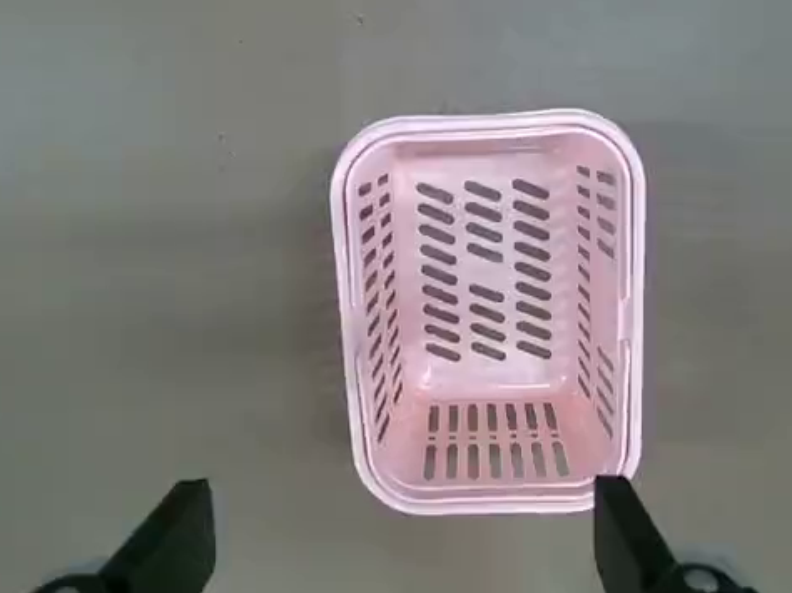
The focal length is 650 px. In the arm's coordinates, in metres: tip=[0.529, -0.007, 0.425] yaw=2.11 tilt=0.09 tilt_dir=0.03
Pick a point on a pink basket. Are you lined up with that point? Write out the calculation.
Pink basket: at (488, 308)
Where the gripper would land: (458, 224)
Gap right in the image ≈ 0.026 m
Gap up in the image ≈ -0.076 m
Image right, in the arm's axes = (cos(yaw), sin(yaw)) = (cos(2.11), sin(2.11)) = (-0.513, 0.858)
Image up, in the arm's axes = (-sin(yaw), cos(yaw)) = (-0.858, -0.513)
Move = gap right * image right + gap up * image up = 0.026 * (-0.513, 0.858) + (-0.076) * (-0.858, -0.513) = (0.052, 0.061) m
New position = tip + move = (0.529, -0.007) + (0.052, 0.061) = (0.581, 0.054) m
Length of the move = sqrt(0.052^2 + 0.061^2) = 0.080 m
Lined up (within 0.02 m)? 0.080 >= 0.02, so no
